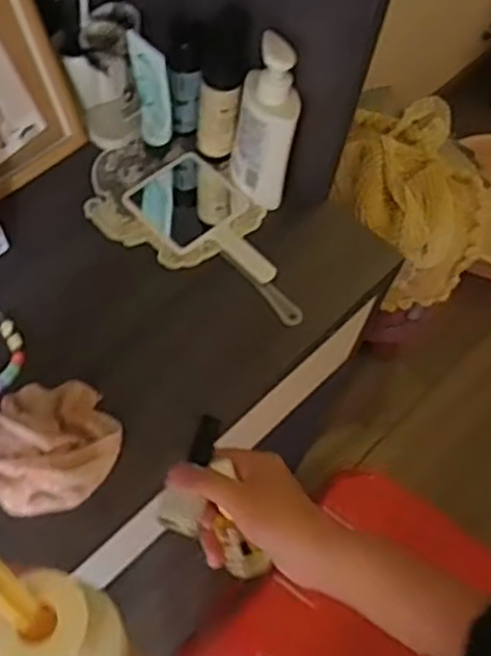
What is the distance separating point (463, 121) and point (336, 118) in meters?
1.432

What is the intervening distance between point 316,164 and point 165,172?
16.5cm

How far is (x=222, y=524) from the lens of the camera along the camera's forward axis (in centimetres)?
51.3

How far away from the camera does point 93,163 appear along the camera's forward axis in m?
0.714

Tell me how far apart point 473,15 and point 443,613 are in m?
1.584

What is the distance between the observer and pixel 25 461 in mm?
536

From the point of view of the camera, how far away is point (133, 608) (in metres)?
1.218

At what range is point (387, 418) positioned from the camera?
1.583 meters

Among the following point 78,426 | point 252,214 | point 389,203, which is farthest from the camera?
point 389,203

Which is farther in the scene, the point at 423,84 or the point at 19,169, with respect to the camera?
the point at 423,84

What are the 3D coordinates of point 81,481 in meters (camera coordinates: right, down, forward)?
(-0.122, 0.113, 0.557)

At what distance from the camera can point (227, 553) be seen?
1.681ft

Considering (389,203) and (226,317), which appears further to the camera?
(389,203)

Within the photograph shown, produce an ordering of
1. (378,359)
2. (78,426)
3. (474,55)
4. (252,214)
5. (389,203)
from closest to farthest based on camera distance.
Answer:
1. (78,426)
2. (252,214)
3. (389,203)
4. (378,359)
5. (474,55)

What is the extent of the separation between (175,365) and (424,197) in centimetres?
55.0

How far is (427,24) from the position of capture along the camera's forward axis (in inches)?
70.68

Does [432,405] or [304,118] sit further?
[432,405]

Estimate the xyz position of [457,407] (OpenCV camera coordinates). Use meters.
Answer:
(0.428, 0.159, 1.612)

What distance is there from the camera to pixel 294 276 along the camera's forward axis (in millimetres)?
737

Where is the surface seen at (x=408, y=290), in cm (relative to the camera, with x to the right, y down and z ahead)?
(24.7, -6.0, 118.8)

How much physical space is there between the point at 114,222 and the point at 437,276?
66.0cm

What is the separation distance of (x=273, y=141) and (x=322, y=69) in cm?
7.4

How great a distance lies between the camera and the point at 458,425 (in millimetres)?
1613
